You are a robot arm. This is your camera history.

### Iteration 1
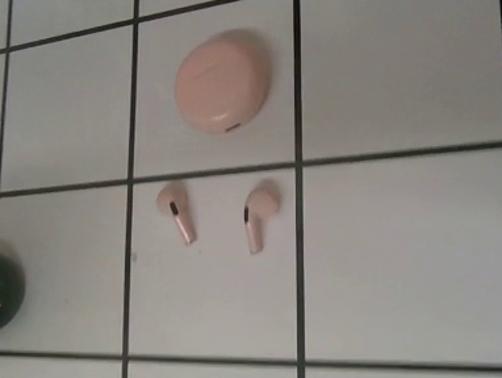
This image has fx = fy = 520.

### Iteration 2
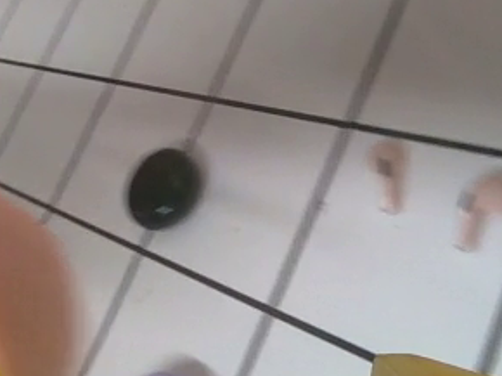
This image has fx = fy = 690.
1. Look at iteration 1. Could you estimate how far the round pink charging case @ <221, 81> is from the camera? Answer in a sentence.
It's roughly 26.8 cm from the lens.

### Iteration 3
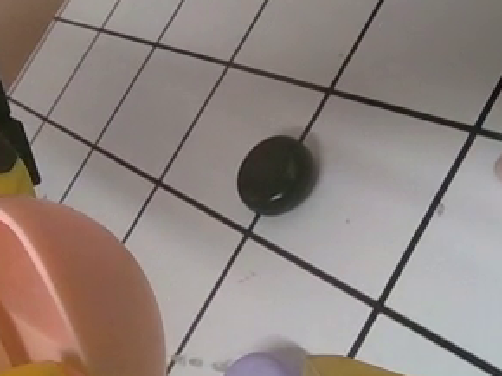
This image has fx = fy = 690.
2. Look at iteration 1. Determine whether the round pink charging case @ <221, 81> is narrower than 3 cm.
No
